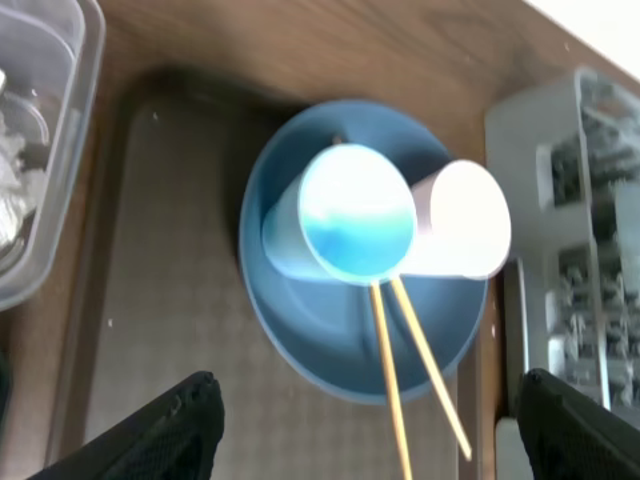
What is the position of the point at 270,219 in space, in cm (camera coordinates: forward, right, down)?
(27.7, -3.0, -1.3)

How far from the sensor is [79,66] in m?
0.183

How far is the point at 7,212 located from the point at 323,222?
0.169 meters

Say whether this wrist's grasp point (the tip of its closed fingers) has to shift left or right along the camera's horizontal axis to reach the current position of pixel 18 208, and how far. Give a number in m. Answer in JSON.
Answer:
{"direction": "left", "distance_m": 0.134}

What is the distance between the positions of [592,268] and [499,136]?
16.5cm

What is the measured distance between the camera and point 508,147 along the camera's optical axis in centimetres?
41.0

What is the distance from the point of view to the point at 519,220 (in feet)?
1.273

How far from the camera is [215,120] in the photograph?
0.986 feet

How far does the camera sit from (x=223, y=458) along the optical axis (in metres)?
0.267

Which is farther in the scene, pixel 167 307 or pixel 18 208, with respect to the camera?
pixel 167 307

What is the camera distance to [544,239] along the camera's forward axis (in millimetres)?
364

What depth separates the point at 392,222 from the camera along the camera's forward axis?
10.17 inches

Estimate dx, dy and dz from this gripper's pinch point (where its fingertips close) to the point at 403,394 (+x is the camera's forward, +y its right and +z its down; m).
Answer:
(0.186, 0.046, 0.068)

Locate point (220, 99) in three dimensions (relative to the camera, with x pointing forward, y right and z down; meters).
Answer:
(0.304, -0.067, -0.096)

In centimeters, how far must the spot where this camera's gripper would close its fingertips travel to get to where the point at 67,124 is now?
17.3

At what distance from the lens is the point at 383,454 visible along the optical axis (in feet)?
1.043

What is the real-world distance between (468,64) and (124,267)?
38.2 cm

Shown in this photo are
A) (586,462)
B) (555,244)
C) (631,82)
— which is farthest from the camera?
(631,82)

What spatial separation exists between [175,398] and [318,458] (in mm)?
244

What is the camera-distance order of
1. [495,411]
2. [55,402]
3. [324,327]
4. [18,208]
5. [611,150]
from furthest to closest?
[611,150], [495,411], [324,327], [55,402], [18,208]

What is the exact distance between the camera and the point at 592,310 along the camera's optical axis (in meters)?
0.321

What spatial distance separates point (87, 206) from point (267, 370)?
0.145 metres

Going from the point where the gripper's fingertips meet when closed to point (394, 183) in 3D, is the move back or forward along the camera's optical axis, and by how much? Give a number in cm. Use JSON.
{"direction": "forward", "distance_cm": 15.7}

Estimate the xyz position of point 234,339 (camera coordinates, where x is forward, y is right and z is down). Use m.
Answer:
(0.281, -0.053, 0.063)

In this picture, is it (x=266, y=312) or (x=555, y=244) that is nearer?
(x=266, y=312)

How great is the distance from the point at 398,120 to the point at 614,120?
0.923 feet

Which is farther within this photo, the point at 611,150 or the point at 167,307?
the point at 611,150
